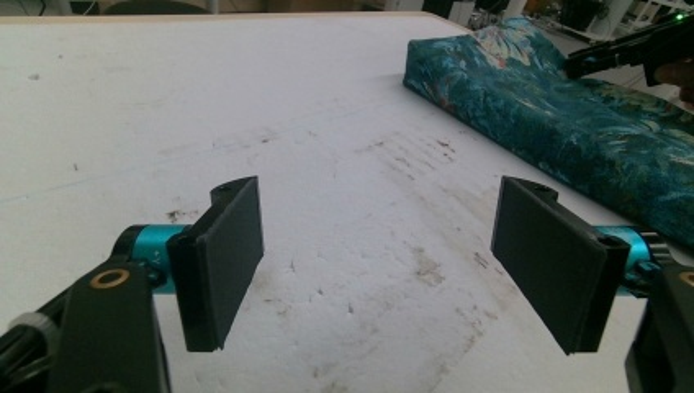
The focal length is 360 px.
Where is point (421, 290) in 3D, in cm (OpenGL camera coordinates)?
(3.2, -4.1, -15.5)

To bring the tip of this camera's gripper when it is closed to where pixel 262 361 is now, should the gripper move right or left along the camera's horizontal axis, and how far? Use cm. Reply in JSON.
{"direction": "left", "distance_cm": 3.8}

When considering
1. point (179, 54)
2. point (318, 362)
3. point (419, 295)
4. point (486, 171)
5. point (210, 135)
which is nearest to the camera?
point (318, 362)

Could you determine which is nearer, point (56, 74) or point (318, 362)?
point (318, 362)

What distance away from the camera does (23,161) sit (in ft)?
0.546

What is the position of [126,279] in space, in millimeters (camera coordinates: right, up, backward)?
(-42, -16, -67)

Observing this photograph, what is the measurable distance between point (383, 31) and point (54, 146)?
14.81 inches

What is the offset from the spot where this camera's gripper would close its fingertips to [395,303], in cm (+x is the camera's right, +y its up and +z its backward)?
(1.0, -3.7, -3.4)

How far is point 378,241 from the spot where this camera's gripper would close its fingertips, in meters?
0.061

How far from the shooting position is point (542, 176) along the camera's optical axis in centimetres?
24.9

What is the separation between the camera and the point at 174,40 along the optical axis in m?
0.303

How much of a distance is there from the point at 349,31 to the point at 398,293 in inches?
13.94

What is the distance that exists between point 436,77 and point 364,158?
121 mm

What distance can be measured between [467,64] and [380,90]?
0.076 metres

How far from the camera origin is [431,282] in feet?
0.524

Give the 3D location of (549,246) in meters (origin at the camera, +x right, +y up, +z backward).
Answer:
(0.047, -0.012, -0.082)

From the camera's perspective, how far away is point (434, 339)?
13.9 centimetres

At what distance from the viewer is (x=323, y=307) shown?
140 mm

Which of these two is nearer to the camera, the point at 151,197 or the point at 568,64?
the point at 151,197

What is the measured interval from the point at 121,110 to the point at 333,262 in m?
0.162

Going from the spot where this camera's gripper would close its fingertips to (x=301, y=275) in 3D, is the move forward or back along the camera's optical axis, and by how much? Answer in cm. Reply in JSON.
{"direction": "forward", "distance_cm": 3.6}

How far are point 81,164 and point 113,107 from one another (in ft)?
0.187

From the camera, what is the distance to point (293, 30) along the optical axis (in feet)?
1.256

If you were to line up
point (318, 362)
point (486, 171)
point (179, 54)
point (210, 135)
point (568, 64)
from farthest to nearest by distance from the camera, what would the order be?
point (568, 64), point (179, 54), point (486, 171), point (210, 135), point (318, 362)

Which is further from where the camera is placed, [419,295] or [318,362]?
[419,295]

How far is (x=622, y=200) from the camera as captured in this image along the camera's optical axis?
0.732 feet

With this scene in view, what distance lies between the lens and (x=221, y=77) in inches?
10.52
